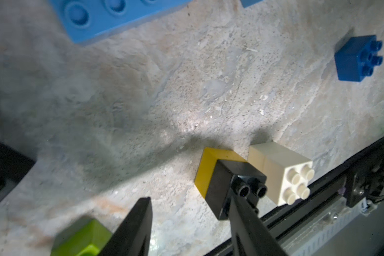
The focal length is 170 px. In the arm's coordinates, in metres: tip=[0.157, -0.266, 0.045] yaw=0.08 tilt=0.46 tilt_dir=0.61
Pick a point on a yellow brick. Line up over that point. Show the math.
Yellow brick: pixel (206, 170)
Going straight down, the gripper lands at: (171, 169)
Gap right in the picture ≈ 0.024 m
Gap up in the picture ≈ 0.000 m
Picture right, in the arm's axes = (cos(yaw), sin(yaw)) = (cos(0.08), sin(0.08)) = (0.997, 0.080)
Picture up, in the arm's axes = (-sin(yaw), cos(yaw)) = (-0.080, 0.997)
Move = gap right · picture right + gap up · picture up = 0.024 · (0.997, 0.080) + 0.000 · (-0.080, 0.997) = (0.024, 0.002) m
Target = tip + move = (0.157, -0.266) + (0.024, 0.002) = (0.181, -0.264) m
Distance to move = √(0.024² + 0.002²) = 0.024 m
Already lined up (within 0.02 m)? 0.024 ≥ 0.02, so no
